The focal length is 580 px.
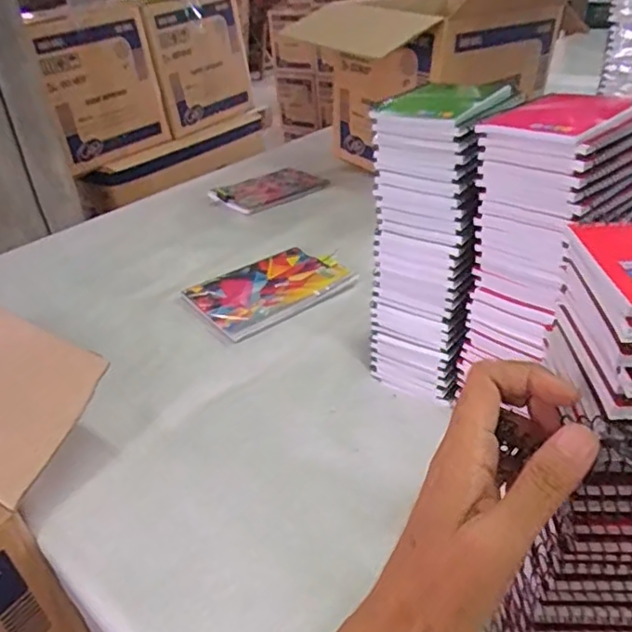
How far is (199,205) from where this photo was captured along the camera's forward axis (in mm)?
1025

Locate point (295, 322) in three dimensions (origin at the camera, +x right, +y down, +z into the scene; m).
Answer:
(-0.026, 0.009, 0.730)

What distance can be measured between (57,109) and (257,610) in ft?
3.104

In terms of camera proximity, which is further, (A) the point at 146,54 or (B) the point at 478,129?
(A) the point at 146,54

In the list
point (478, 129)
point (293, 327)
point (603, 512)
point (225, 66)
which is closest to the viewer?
point (603, 512)

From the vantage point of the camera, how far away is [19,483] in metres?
0.468

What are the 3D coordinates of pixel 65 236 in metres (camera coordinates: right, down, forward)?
(-0.419, -0.133, 0.975)

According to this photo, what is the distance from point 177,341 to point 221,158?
0.746m

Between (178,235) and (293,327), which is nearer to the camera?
(293,327)

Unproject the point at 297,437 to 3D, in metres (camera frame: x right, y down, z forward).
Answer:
(-0.018, 0.120, 0.577)

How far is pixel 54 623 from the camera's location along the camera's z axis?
0.528 m

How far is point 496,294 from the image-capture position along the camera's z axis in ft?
1.710

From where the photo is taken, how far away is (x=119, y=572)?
0.458 meters

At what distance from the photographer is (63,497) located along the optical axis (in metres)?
0.524

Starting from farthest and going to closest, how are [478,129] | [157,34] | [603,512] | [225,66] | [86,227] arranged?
1. [225,66]
2. [157,34]
3. [86,227]
4. [478,129]
5. [603,512]

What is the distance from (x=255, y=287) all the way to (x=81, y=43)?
59.6 cm

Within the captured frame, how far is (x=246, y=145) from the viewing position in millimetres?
1379

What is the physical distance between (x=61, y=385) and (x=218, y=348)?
22.0cm

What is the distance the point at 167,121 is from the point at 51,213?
0.335m

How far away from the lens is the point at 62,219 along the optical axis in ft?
3.465

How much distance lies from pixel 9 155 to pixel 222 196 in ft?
1.144

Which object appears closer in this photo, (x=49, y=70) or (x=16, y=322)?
(x=16, y=322)

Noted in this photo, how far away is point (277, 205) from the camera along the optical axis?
101.3 cm
